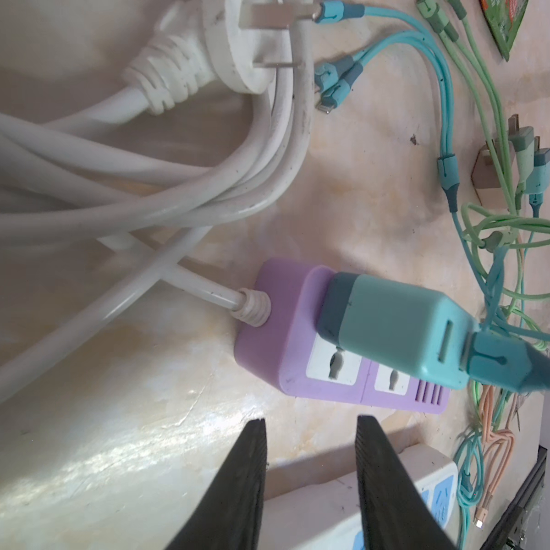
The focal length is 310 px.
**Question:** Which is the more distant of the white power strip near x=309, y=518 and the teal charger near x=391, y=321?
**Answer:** The white power strip.

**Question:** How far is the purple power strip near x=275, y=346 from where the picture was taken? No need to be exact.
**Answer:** About 11 cm.

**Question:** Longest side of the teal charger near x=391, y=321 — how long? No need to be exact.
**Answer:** About 5 cm.

